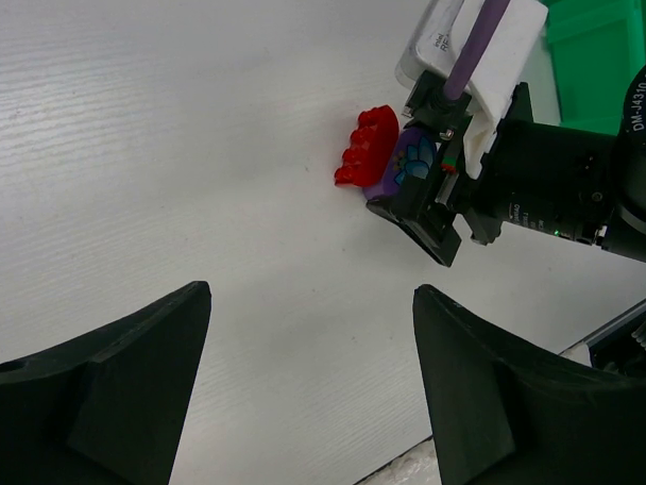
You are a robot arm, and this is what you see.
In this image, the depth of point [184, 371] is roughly 4.9 in.
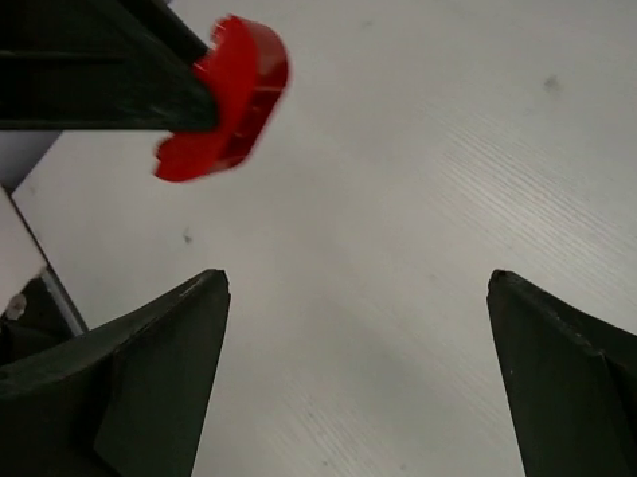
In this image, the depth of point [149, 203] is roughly 22.2 in.
